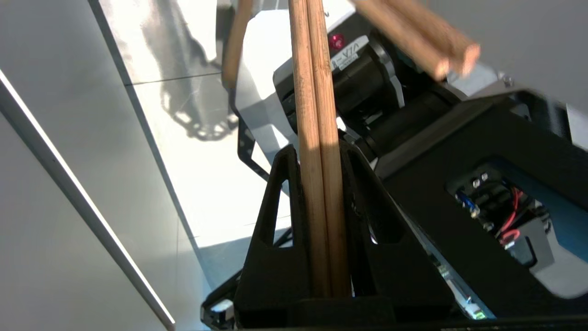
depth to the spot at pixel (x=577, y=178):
22.2 cm
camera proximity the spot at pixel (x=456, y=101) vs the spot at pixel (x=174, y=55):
the spot at pixel (x=456, y=101)
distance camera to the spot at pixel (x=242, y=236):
115.7 cm
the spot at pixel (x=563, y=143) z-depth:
24.3 cm
